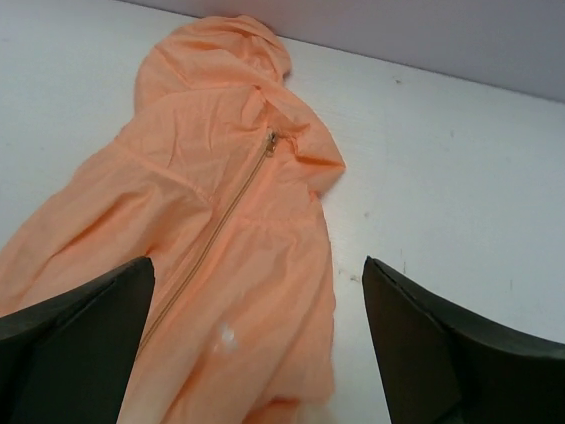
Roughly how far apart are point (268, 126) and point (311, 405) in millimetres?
268

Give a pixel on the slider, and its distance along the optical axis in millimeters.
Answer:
[270, 140], 397 millimeters

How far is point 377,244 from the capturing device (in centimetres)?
39.2

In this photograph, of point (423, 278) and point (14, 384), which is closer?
point (14, 384)

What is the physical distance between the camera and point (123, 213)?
31.3cm

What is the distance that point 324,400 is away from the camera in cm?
34.4

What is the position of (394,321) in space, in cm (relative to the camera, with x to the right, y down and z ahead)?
(3.2, 3.2, 11.3)

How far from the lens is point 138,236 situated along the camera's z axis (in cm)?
31.0

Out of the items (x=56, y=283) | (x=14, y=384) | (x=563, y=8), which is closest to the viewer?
(x=14, y=384)

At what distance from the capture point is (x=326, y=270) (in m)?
0.354

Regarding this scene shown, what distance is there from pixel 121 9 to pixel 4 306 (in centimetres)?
34.9

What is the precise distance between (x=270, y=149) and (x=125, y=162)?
138 millimetres

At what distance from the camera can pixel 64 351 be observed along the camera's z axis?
8.5 cm

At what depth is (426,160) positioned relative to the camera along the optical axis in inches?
16.35

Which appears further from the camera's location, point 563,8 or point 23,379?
point 563,8

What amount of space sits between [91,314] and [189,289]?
24.6cm

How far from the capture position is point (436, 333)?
0.085m

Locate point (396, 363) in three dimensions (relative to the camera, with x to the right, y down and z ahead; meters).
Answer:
(0.033, 0.043, 0.111)
